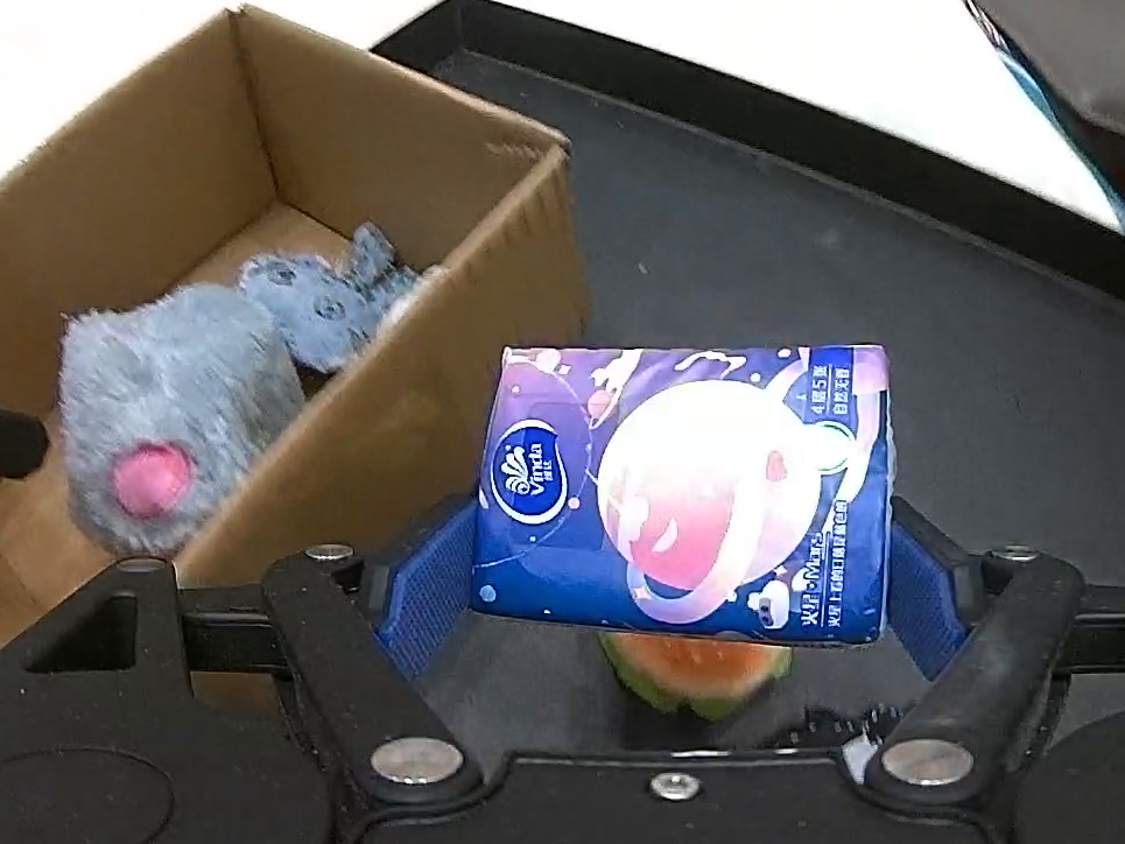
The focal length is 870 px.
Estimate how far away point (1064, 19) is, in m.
0.573
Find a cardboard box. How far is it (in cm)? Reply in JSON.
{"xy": [259, 134], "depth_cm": 31.0}
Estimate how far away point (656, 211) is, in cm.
36.0
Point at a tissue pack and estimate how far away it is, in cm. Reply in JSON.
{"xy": [712, 492], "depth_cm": 12.5}
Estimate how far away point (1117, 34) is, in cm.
57.1
